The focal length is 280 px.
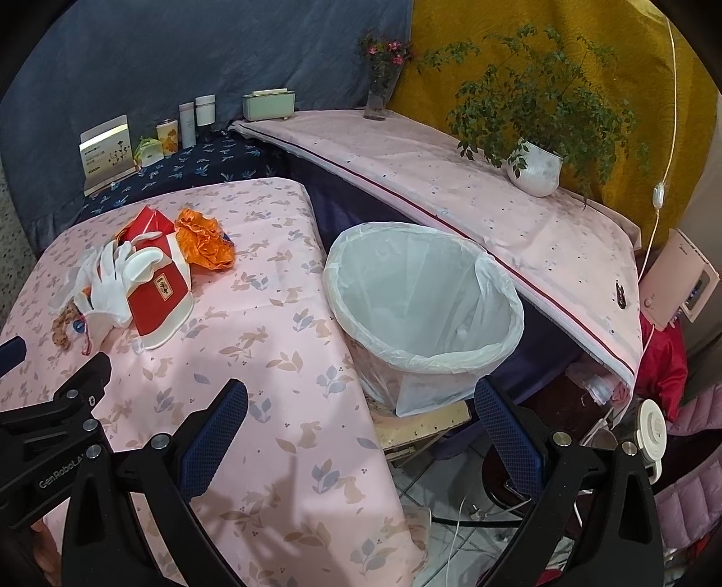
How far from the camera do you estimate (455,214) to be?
418 millimetres

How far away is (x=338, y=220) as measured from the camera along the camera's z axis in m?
0.861

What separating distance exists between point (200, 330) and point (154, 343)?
0.056 m

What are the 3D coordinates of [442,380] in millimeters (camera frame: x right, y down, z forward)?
(81, 78, 270)

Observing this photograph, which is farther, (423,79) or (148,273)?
(423,79)

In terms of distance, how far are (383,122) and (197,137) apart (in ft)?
2.522

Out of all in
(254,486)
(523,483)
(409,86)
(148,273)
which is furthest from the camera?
(409,86)

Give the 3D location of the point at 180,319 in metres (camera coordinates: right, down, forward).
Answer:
(-0.199, 0.017, 0.258)

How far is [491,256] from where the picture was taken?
370mm

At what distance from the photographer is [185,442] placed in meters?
0.065

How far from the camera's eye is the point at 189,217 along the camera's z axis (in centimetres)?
32.2

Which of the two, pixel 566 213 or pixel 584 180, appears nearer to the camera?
pixel 584 180

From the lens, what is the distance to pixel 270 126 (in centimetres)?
73.6

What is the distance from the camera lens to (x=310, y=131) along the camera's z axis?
736 millimetres

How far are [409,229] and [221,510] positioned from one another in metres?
0.415

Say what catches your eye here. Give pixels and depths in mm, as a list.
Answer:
- flower vase (381,97): 966 mm
- white bag (419,307): 502 mm
- long pink-covered ledge (451,180): 554 mm
- potted plant (534,166): 553 mm
- carton (158,294): 227 mm

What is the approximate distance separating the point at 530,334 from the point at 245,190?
67.0cm

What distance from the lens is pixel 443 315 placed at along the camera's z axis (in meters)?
0.470
